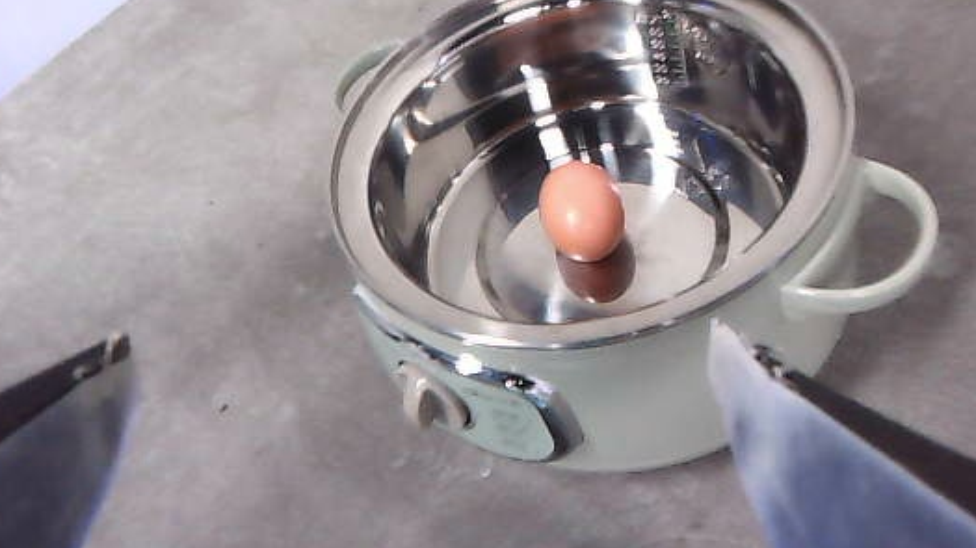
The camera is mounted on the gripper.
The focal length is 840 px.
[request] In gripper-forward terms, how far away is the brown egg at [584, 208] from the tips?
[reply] About 0.264 metres.
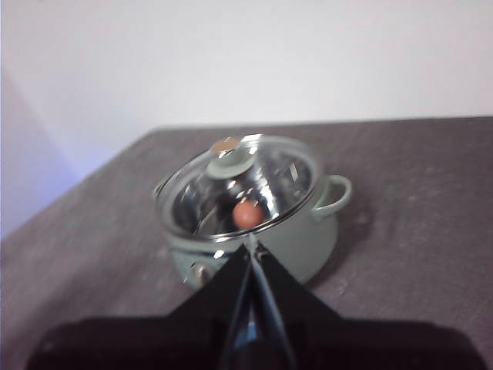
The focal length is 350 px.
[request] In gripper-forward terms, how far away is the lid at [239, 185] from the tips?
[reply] About 0.407 metres.
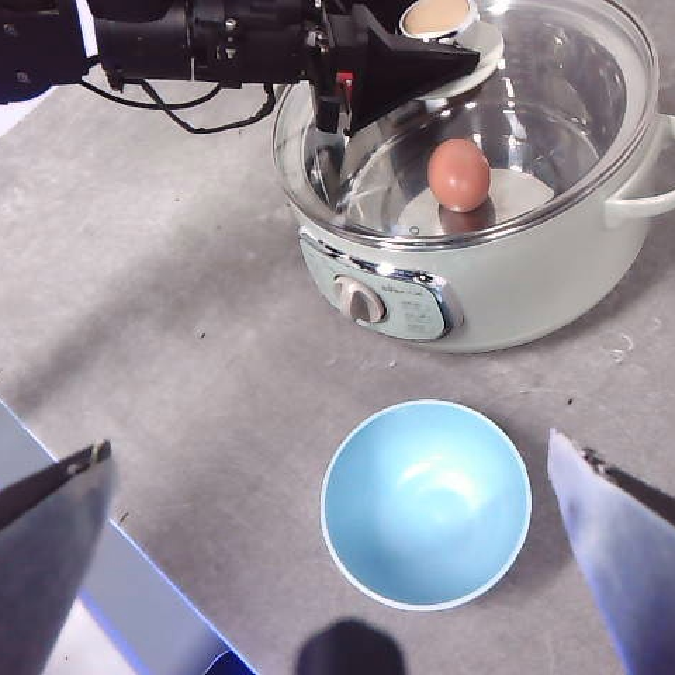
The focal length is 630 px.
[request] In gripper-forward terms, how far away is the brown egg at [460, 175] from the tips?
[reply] About 0.329 metres.
